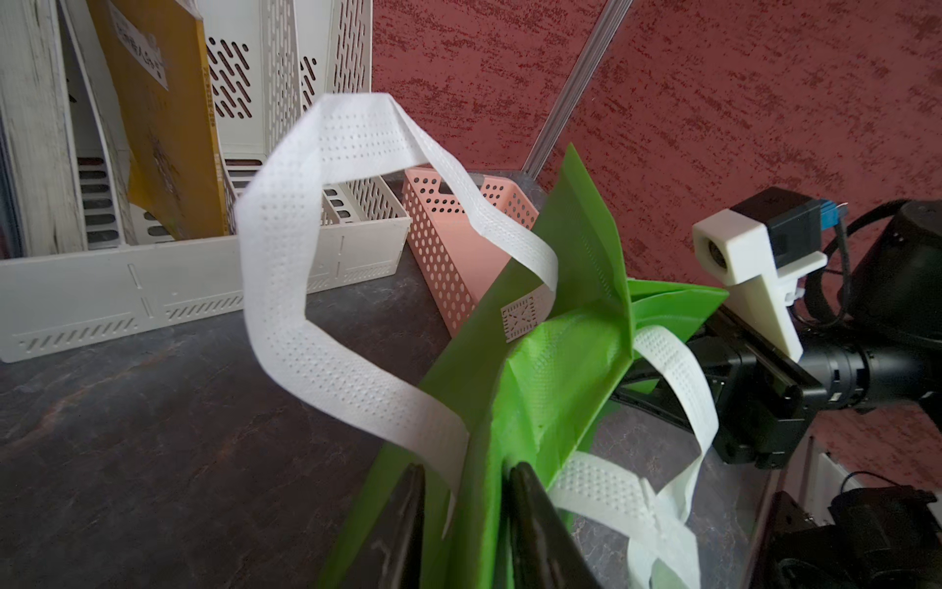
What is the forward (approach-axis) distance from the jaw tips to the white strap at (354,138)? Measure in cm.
4.6 centimetres.
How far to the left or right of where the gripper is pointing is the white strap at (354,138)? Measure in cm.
3.4 centimetres to the left.
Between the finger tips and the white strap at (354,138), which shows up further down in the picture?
The finger tips.
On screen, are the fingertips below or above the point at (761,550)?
Above.
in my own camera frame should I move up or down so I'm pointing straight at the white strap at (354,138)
Up.
